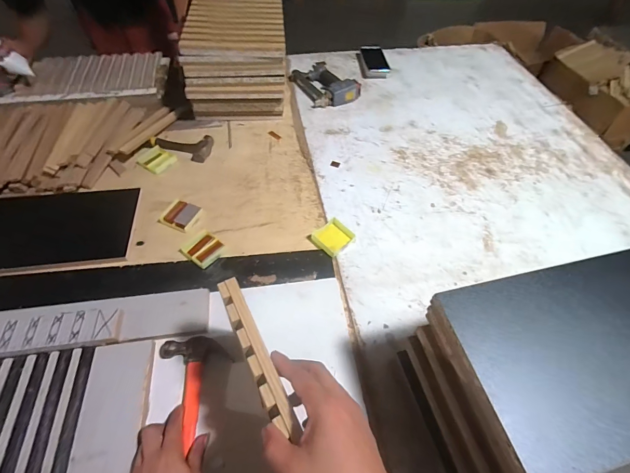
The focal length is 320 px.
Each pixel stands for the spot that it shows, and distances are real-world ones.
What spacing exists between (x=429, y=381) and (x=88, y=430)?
449 mm

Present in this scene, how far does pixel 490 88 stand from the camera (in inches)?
38.66

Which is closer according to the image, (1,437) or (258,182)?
(1,437)

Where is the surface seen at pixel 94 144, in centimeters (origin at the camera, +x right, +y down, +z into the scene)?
(-49.7, -20.7, 72.6)

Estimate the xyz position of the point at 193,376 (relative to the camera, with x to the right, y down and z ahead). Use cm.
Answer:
(-17.7, 20.5, 46.9)

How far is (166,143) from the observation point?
2.602 ft

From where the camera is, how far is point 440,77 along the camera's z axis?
1.01 meters

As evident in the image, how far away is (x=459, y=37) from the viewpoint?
1764 millimetres

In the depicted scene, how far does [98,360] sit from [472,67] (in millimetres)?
1236

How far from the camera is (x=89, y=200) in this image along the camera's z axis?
757mm

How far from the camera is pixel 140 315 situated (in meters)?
0.51

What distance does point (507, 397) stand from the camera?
11.89 inches

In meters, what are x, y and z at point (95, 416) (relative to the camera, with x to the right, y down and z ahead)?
(-0.293, 0.240, 0.429)

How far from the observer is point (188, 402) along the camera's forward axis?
1.474ft

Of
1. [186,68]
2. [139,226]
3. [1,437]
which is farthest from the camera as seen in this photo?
[186,68]

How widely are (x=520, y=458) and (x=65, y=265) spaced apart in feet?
2.44

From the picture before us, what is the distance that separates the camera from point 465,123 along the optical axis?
89.2cm

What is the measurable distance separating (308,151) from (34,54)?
864 millimetres

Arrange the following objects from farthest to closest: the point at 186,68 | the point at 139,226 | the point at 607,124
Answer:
the point at 607,124
the point at 186,68
the point at 139,226

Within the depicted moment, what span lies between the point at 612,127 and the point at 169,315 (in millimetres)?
1854

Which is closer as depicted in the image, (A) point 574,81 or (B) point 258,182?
(B) point 258,182

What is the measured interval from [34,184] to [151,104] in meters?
0.34

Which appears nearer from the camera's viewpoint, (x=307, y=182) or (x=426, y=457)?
(x=426, y=457)
